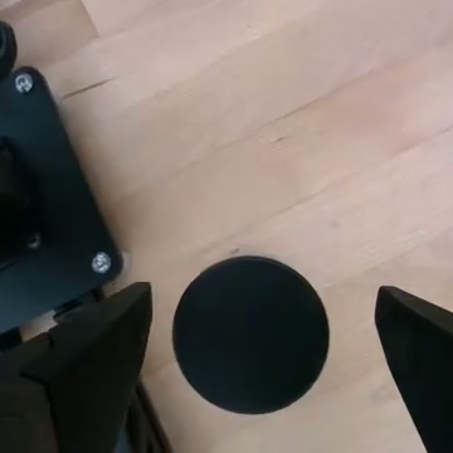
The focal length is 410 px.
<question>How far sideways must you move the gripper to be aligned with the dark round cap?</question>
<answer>0.003 m left</answer>
